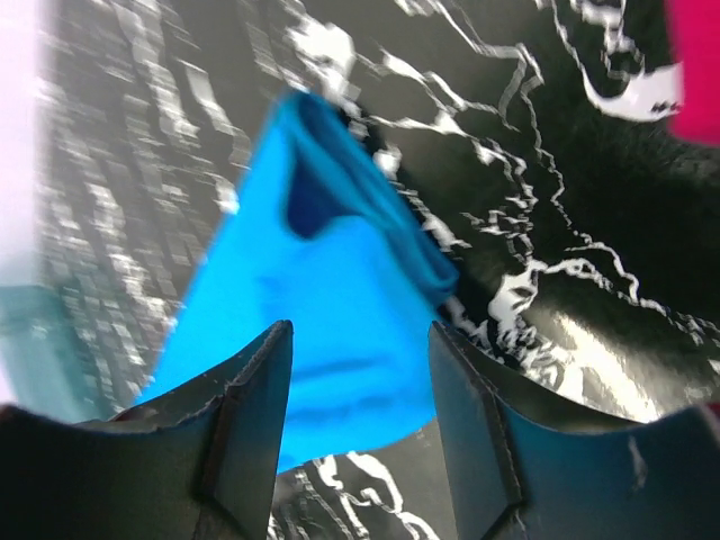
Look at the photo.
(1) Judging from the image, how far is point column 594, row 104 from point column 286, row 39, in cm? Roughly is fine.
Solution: about 15 cm
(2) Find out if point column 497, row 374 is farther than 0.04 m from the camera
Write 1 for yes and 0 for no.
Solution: 1
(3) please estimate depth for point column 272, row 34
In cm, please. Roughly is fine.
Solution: about 22 cm
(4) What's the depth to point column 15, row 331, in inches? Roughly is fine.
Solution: about 33 in
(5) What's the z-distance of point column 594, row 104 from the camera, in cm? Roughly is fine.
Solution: about 13 cm
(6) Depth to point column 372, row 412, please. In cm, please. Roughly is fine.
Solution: about 22 cm
